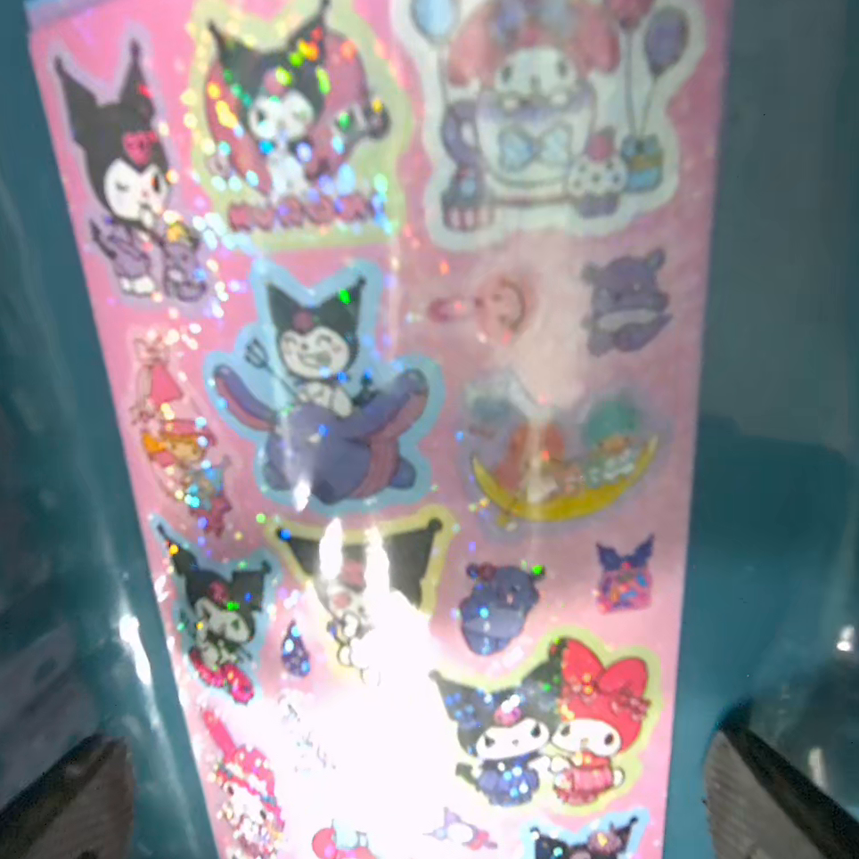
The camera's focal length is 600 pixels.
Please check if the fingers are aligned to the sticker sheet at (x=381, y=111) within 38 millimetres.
No.

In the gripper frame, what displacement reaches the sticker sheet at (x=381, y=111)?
Left: 3 millimetres, up: 87 millimetres, forward: 10 millimetres.

